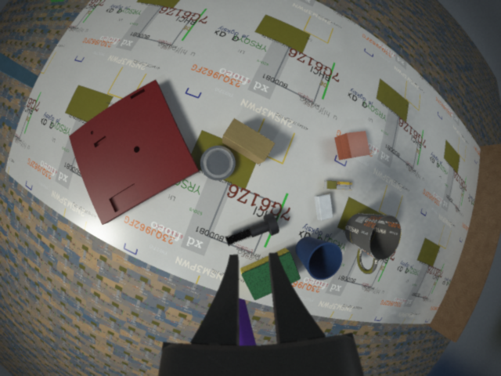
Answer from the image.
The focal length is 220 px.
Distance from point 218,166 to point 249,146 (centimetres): 8 cm
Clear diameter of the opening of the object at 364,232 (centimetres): 8 cm
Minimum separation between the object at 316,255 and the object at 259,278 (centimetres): 1 cm
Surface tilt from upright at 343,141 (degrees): 0°
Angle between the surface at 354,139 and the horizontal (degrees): 0°
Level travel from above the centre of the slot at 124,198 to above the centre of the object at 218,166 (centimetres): 17 cm
